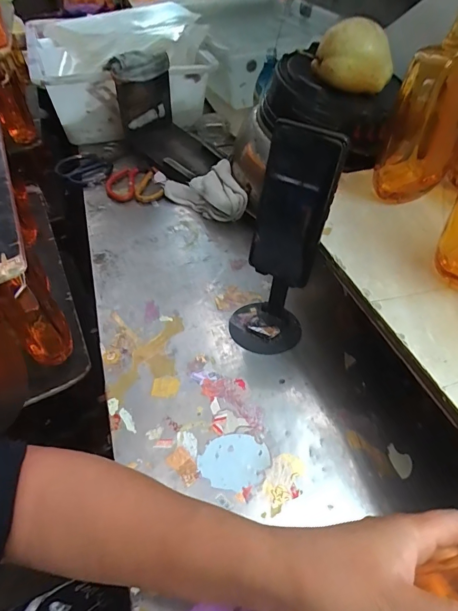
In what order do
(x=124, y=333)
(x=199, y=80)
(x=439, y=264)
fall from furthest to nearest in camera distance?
(x=199, y=80) > (x=124, y=333) > (x=439, y=264)

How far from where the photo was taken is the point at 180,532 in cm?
24.6

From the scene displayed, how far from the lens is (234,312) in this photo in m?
0.531

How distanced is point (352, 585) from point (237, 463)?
19.6 cm

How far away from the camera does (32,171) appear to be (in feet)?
3.551

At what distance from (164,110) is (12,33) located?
64.8 centimetres

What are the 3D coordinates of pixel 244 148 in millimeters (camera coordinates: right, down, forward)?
(25, -263, 658)

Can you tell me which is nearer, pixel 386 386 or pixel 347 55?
pixel 386 386

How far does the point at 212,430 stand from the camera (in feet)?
1.346

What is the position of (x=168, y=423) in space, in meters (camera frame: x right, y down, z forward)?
(-0.063, 0.124, 0.411)

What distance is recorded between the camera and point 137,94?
2.347ft

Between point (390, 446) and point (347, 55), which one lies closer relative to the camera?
point (390, 446)

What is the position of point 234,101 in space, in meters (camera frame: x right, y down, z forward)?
(0.012, -0.495, 0.949)

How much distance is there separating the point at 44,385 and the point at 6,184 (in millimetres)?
267

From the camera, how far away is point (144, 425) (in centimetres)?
41.0

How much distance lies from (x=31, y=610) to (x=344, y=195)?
57.6 cm

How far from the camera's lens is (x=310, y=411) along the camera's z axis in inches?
16.79

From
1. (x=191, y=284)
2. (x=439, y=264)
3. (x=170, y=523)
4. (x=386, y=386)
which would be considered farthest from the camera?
(x=191, y=284)

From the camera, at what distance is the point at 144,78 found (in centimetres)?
71.1

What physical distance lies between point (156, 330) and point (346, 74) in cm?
41.4

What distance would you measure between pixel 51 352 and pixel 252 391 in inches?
11.78

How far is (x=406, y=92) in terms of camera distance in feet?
1.323
